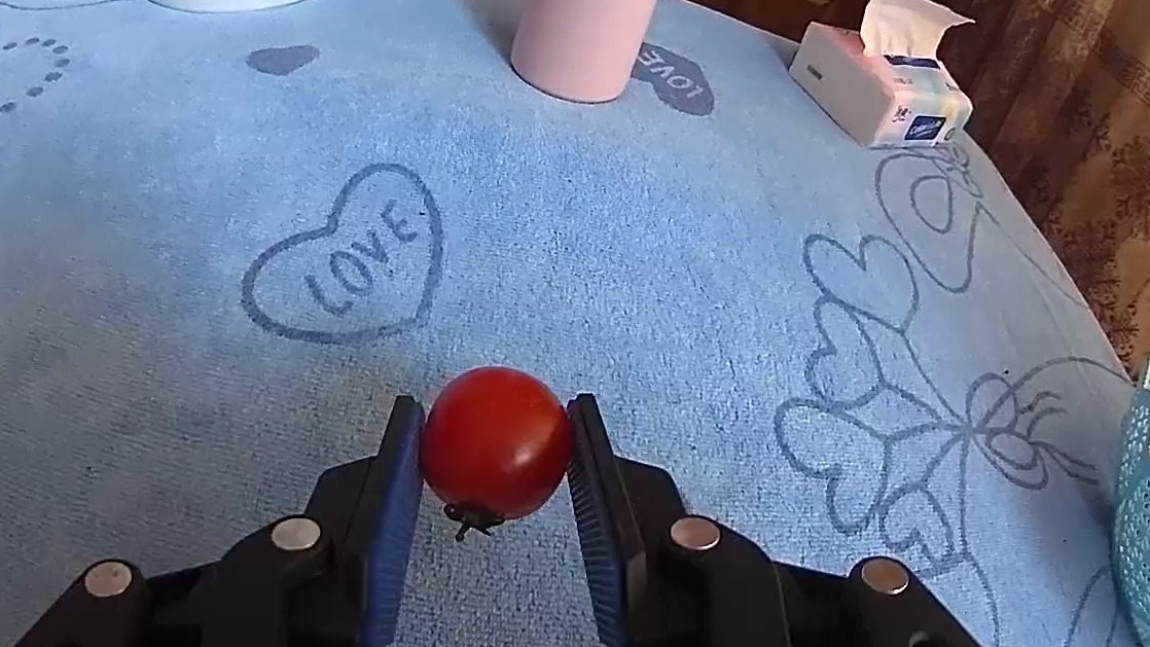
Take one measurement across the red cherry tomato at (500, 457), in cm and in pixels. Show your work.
Actual size ≈ 2.9 cm
Edges: (459, 375), (528, 513)
Size in pixels = √((528 − 459)² + (513 − 375)²) = 154 px
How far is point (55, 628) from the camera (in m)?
0.053
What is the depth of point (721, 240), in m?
0.246
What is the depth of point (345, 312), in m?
0.182
